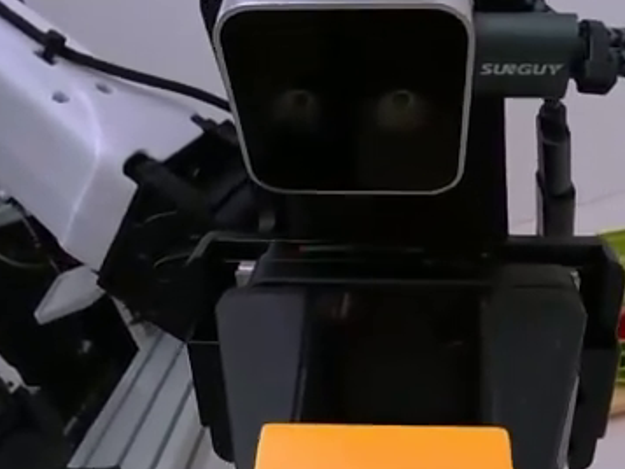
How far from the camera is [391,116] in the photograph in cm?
12.4

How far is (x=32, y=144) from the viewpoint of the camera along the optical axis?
0.839 ft

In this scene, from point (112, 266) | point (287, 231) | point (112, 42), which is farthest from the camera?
point (112, 42)

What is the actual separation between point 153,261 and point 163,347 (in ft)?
1.984

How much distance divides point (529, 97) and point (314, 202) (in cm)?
5.8

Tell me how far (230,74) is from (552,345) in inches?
3.01

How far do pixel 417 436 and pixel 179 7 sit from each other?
738 mm

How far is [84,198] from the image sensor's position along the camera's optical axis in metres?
0.250

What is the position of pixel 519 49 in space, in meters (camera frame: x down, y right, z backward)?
(-0.033, 0.037, -0.122)

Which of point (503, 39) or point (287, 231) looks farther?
point (287, 231)

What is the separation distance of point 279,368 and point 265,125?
0.045 meters

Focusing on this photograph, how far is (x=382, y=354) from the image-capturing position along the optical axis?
0.149 meters

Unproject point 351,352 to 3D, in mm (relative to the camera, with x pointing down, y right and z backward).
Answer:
(26, 9, -150)

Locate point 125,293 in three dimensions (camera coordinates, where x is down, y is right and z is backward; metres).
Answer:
(0.022, -0.068, -0.257)

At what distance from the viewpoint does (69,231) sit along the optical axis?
25.8 cm

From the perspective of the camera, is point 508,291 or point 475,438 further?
point 508,291

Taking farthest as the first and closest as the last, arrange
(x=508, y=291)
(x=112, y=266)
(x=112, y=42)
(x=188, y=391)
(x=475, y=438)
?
1. (x=112, y=42)
2. (x=188, y=391)
3. (x=112, y=266)
4. (x=508, y=291)
5. (x=475, y=438)

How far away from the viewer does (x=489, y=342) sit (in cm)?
12.8

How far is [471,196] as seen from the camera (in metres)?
0.154

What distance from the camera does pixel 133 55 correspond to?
783mm

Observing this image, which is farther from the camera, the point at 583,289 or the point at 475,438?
the point at 583,289

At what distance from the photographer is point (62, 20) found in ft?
2.540

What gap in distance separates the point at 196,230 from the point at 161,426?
47.5cm
